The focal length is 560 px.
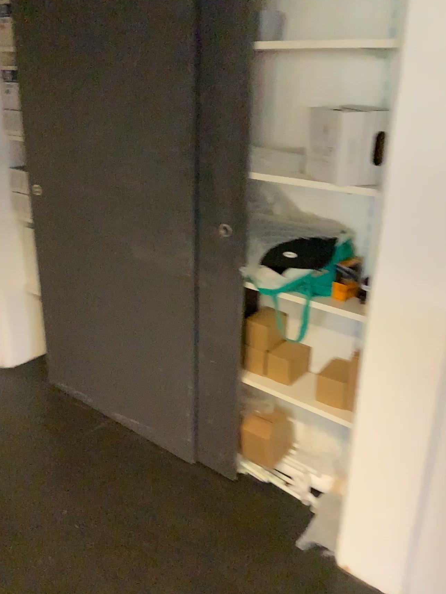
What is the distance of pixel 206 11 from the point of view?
1.71 meters

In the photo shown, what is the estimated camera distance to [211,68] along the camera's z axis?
177cm

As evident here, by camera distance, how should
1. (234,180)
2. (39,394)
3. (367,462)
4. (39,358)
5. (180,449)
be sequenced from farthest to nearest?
1. (39,358)
2. (39,394)
3. (180,449)
4. (234,180)
5. (367,462)

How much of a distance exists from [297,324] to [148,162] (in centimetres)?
81

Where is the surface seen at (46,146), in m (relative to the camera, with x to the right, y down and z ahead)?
(-0.77, -0.66, 2.40)

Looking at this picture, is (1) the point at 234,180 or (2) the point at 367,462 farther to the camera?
(1) the point at 234,180

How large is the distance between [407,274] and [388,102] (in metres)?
0.59

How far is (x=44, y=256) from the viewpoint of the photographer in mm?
2646

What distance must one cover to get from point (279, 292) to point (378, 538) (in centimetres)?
84

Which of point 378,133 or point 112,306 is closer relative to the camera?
point 378,133

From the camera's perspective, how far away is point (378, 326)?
5.14 feet

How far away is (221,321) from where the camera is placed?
6.85 ft

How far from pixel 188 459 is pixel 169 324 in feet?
2.03

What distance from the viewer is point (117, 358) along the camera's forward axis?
2507mm

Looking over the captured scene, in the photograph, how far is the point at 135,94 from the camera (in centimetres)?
198

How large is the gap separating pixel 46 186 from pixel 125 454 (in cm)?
125

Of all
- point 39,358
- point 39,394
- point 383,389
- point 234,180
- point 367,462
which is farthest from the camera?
point 39,358

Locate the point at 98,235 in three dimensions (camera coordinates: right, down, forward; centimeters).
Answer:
(-53, -26, 234)

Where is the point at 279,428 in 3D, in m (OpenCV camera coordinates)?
(0.22, 0.53, 2.25)

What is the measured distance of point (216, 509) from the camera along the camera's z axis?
2.16m

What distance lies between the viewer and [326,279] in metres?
1.86

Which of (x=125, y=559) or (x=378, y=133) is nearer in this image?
(x=378, y=133)

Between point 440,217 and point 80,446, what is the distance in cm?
183
